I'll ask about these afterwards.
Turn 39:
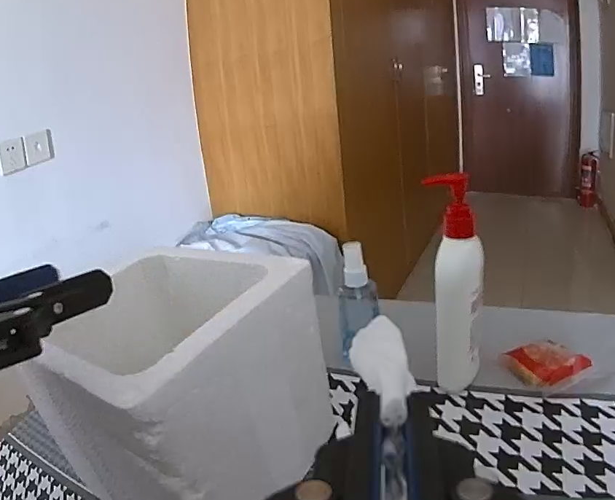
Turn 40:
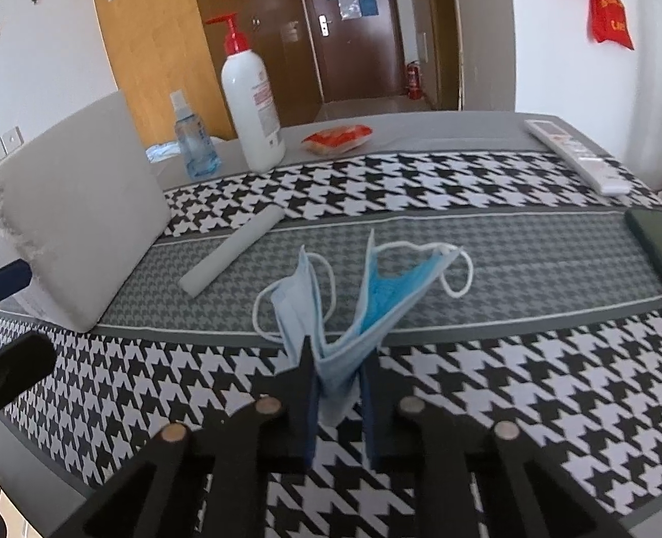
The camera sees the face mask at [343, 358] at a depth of 4.0 inches.
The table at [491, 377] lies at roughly 5.3 inches from the camera.
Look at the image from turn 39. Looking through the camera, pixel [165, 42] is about 57.4 inches away.
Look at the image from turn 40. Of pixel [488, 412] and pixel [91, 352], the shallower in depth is pixel [488, 412].
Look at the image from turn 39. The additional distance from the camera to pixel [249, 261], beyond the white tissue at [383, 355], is 8.3 inches.
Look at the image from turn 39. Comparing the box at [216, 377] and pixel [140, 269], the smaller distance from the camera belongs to the box at [216, 377].
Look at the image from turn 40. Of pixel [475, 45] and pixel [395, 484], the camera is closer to pixel [395, 484].
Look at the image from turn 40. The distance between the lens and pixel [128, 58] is 40.9 inches.
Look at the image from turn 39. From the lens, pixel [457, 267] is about 13.8 inches away.
